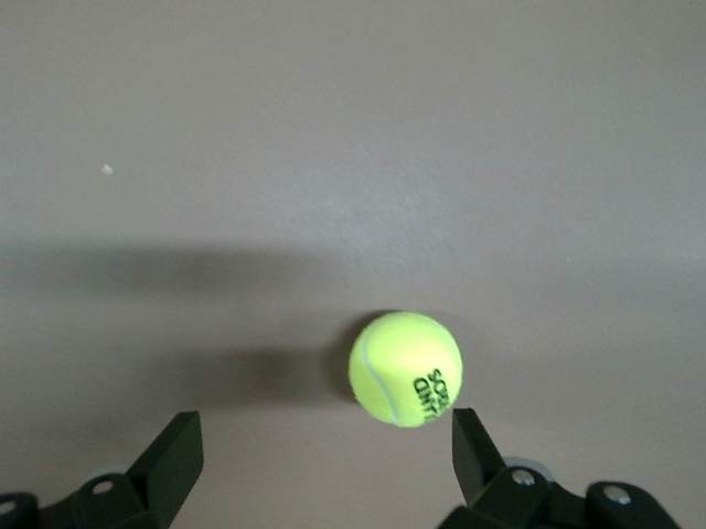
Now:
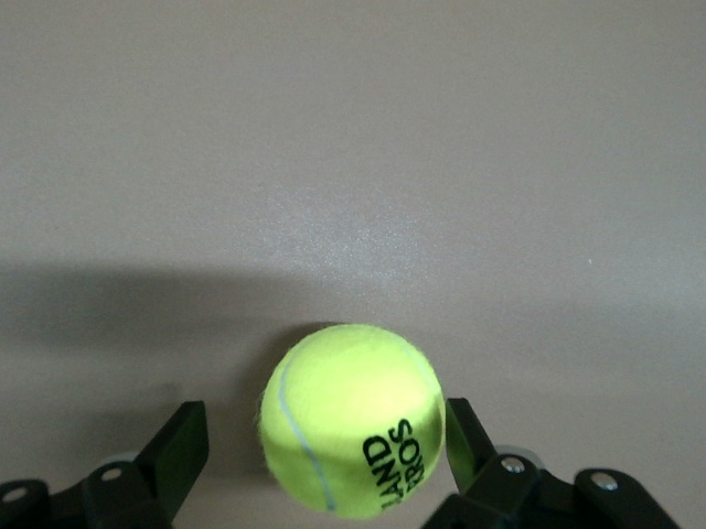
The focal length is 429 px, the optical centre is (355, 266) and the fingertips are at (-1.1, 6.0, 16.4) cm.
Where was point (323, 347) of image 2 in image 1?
[386, 327]
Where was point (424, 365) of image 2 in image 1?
[448, 337]
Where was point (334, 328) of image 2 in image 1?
[391, 315]
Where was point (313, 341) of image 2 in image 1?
[380, 324]
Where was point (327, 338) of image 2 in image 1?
[388, 322]
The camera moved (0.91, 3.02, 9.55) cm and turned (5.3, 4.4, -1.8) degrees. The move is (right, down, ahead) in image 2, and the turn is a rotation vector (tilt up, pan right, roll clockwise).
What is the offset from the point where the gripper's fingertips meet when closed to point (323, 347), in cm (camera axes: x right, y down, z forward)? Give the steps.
In image 1: (386, 327)
Lens distortion: small
With the camera's turn undone = (386, 327) rotated by (-5.3, -4.4, 1.8) degrees = (351, 368)
Parallax in x = 351 - 323 = 28 px
Pixels from centre = 351 - 355 = -4 px
Depth = (focal length · move right - pixels from centre · move ahead) / parallax = (429 · 0.91 - (-4) · 9.55) / 28 = (390.39 - (-38.2)) / 28 = 428.59 / 28 = 15.3 cm
Right of the camera = (x - centre x) · depth / focal length = (323 - 355) · 15.3 / 429 = -1.1 cm
Down from the camera = (y - centre y) · depth / focal length = (347 - 266) · 15.3 / 429 = 2.9 cm
From the fingertips = (right, down, depth) - fingertips = (-1.1, 2.9, 15.3) - (-1.1, 6.0, 16.4) = (0.0, -3.1, -1.1) cm
Between the fingers? no
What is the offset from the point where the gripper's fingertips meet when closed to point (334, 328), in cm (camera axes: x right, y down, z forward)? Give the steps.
In image 1: (391, 315)
Lens distortion: small
With the camera's turn undone = (391, 315) rotated by (-5.3, -4.4, 1.8) degrees = (356, 356)
Parallax in y = 356 - 328 = 28 px
Pixels from centre = 356 - 266 = 90 px
Depth = (focal length · move down - pixels from centre · move ahead) / parallax = (429 · 3.02 - 90 · 9.55) / 28 = (1295.58 - 859.5) / 28 = 436.08 / 28 = 15.6 cm
Right of the camera = (x - centre x) · depth / focal length = (334 - 355) · 15.6 / 429 = -0.8 cm
Down from the camera = (y - centre y) · depth / focal length = (328 - 266) · 15.6 / 429 = 2.3 cm
From the fingertips = (right, down, depth) - fingertips = (-0.8, 2.3, 15.6) - (-1.1, 6.0, 16.4) = (0.3, -3.7, -0.8) cm
Between the fingers? no
